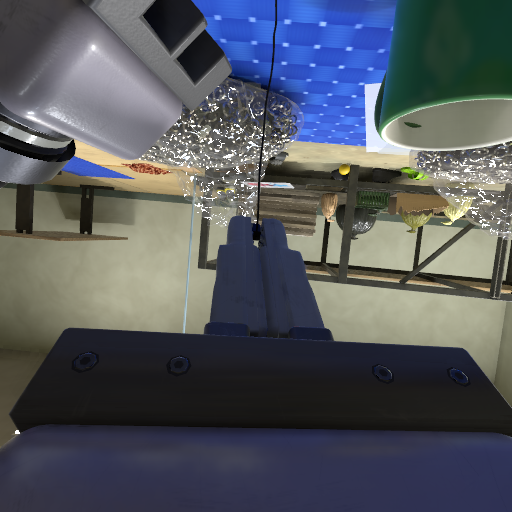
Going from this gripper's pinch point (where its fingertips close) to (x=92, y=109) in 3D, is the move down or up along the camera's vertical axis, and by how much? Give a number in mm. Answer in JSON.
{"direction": "up", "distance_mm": 30}

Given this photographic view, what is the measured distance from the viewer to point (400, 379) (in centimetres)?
6.3

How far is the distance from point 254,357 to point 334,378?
0.02 m

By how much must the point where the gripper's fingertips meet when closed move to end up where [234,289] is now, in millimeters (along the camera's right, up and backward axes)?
(-6, -19, 58)

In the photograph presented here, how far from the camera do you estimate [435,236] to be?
460.2 cm

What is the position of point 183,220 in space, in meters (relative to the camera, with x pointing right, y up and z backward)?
(-1.175, 0.575, -4.772)

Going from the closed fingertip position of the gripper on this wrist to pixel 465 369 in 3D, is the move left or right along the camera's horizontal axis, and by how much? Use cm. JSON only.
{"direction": "right", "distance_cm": 4.9}

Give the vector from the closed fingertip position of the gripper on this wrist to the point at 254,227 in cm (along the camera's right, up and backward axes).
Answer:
(0.1, 0.6, 0.7)

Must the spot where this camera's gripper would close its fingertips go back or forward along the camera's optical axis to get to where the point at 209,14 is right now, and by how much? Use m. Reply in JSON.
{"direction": "forward", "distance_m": 0.072}

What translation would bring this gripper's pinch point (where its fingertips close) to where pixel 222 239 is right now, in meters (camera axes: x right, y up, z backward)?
(-0.540, 0.259, -4.609)

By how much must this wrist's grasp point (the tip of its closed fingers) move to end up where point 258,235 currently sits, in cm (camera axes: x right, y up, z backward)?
(0.3, 0.2, 0.9)

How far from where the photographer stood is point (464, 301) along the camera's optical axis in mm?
4647

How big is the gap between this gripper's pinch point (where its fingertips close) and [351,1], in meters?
0.18

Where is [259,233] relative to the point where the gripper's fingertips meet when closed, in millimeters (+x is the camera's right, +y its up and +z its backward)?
(3, 3, 10)

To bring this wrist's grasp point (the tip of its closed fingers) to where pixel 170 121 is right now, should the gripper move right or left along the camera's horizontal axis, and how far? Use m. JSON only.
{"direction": "left", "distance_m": 0.027}

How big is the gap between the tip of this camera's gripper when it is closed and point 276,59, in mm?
214

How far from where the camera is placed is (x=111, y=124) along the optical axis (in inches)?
3.29

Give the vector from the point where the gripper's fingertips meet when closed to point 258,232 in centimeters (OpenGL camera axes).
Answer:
(0.3, 0.4, 1.0)
